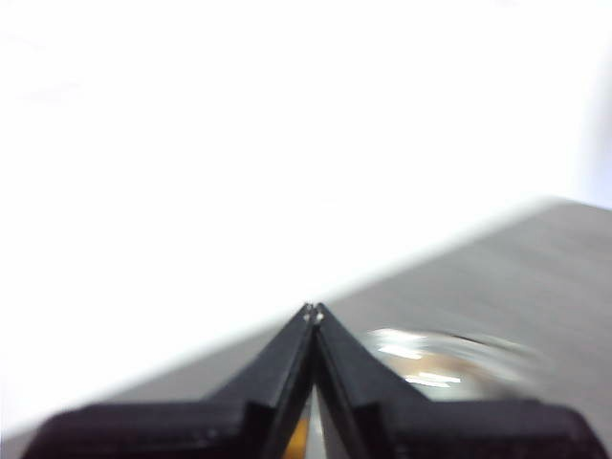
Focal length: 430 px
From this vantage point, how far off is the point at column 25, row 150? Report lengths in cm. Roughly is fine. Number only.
59
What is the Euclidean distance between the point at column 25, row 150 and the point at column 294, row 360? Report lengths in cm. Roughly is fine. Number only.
64
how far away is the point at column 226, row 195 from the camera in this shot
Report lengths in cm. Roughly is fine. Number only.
75
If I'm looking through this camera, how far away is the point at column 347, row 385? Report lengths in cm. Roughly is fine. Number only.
8
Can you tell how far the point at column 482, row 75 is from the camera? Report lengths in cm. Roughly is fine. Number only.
90
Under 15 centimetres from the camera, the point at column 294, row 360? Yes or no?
yes
